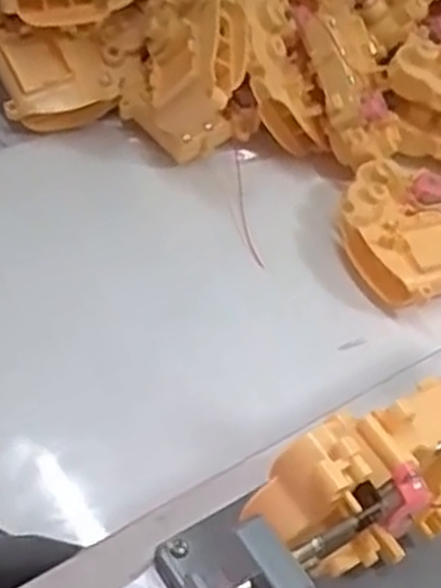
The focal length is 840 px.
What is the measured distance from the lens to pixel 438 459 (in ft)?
0.835

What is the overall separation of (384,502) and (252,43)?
329mm

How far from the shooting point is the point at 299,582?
209mm

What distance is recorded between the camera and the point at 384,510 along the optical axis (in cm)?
23.5

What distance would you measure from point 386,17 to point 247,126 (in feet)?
0.370

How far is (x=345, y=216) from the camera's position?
0.476m

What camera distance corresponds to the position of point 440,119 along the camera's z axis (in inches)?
21.09

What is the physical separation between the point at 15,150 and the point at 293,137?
0.170 m

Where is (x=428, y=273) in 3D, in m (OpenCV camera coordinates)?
(0.114, -0.011, 0.455)

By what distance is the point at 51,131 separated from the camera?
1.761ft

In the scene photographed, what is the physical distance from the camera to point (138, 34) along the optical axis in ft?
1.738

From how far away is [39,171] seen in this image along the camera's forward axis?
1.681 ft

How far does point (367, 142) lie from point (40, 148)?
19.7 centimetres

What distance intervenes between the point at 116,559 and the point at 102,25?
1.126 ft

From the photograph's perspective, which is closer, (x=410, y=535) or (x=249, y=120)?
(x=410, y=535)

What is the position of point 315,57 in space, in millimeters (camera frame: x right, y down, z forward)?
(56, -136, 498)

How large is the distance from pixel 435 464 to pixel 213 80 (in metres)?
0.283

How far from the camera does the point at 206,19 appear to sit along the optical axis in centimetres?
47.5

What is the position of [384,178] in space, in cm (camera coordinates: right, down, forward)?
(9.5, -6.7, 48.9)
